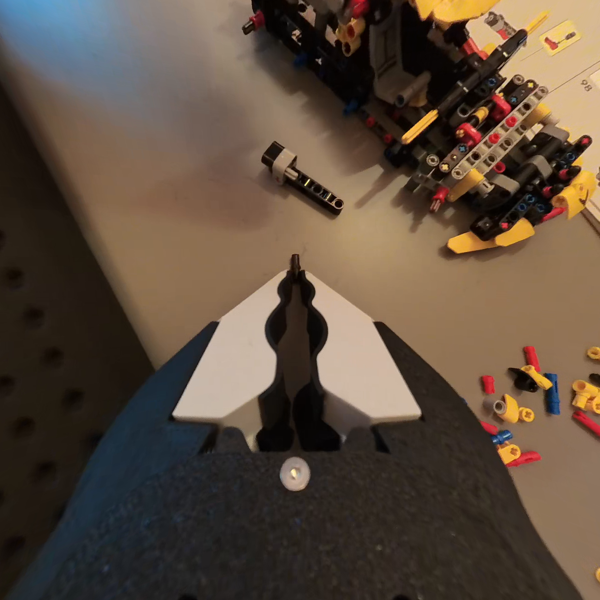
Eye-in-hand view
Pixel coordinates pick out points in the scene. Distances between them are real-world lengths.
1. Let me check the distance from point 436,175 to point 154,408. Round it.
About 18 cm.
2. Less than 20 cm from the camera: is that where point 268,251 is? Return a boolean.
True
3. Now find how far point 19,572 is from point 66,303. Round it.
About 12 cm.
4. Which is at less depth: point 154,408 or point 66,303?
Point 154,408.
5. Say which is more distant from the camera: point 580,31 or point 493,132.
Point 580,31.
